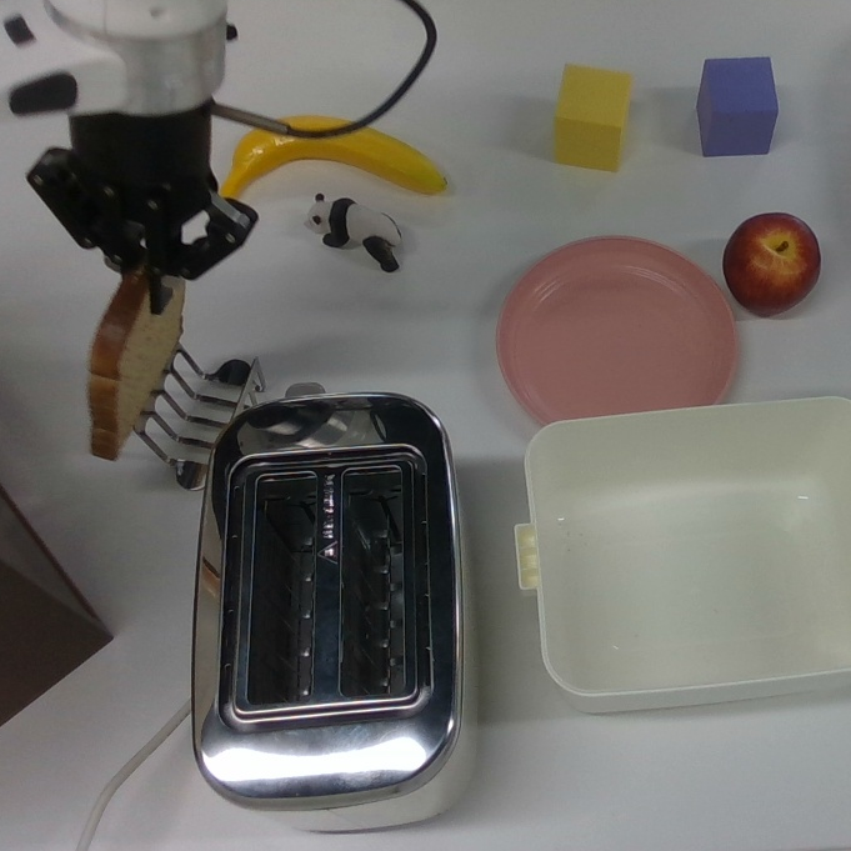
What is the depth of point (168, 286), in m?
0.71
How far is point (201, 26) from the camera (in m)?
0.55
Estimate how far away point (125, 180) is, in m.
0.61
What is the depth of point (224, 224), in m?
0.67
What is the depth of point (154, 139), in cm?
59.3
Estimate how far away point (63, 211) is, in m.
0.67
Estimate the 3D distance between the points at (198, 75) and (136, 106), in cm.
3.5
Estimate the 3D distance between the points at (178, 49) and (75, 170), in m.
0.14
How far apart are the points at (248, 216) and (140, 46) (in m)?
0.14
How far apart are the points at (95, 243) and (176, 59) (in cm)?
17.7
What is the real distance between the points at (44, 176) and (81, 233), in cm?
4.1
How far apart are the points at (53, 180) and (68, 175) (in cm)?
0.9
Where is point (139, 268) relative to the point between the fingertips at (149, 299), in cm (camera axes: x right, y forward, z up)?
0.0, -1.6, 1.9
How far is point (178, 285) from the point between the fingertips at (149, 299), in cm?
2.7
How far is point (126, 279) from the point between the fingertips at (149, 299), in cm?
2.8
